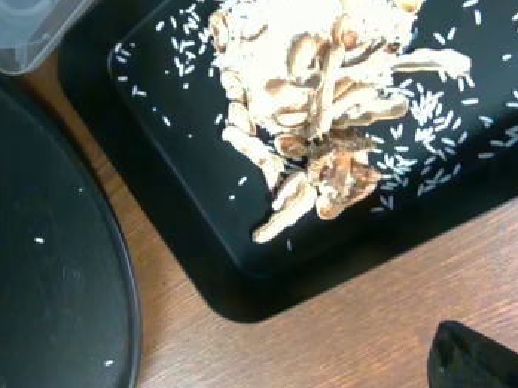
- the black tray seen at (182, 168) left-right offset (centimeters): left by 1.0
- the black tray seen at (182, 168) camera depth (centimeters): 29.4
